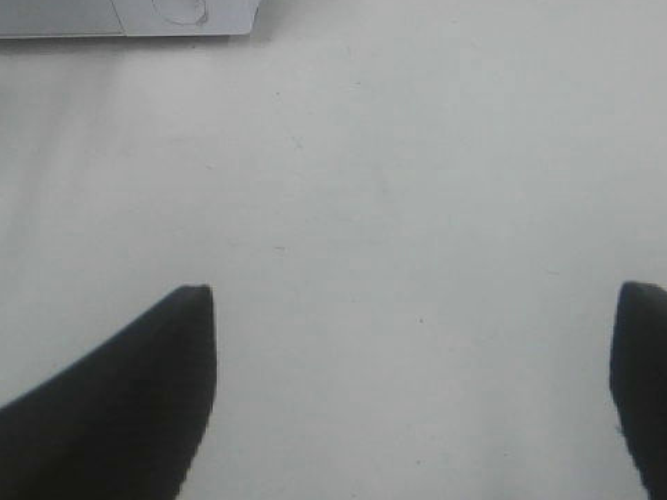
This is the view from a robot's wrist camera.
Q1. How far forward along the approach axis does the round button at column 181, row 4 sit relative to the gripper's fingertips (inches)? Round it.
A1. 16 in.

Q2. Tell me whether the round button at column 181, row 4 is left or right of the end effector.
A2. Left.

